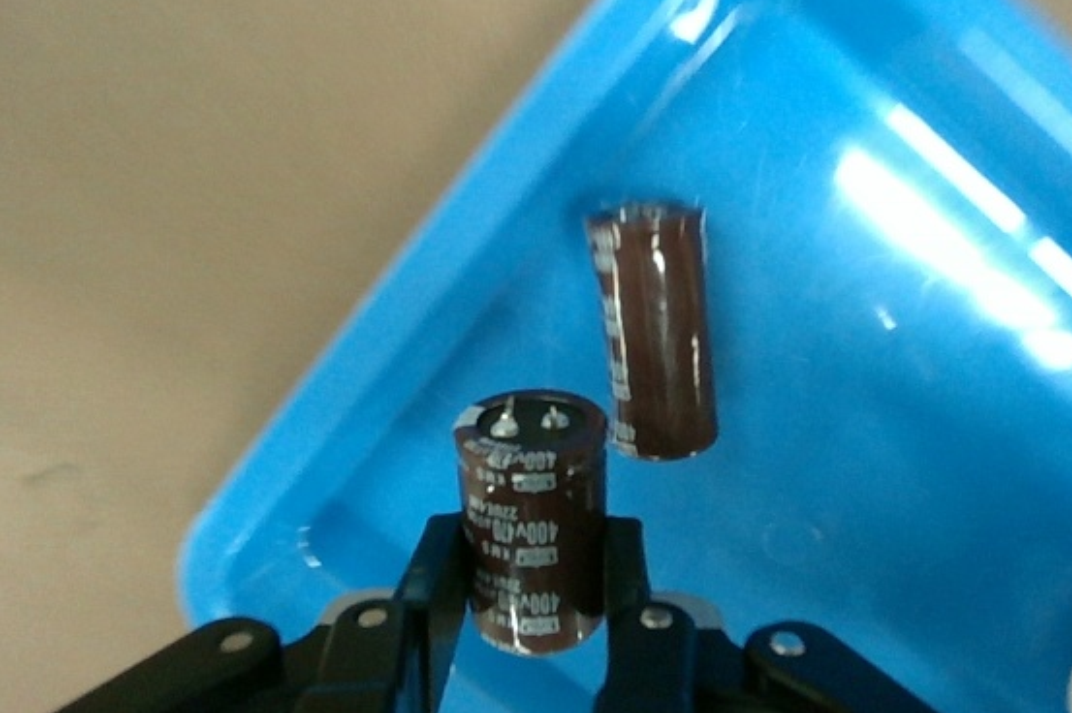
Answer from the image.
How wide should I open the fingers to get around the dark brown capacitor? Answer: 27 millimeters
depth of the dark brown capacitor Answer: 132 millimeters
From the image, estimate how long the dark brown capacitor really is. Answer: 50 millimeters
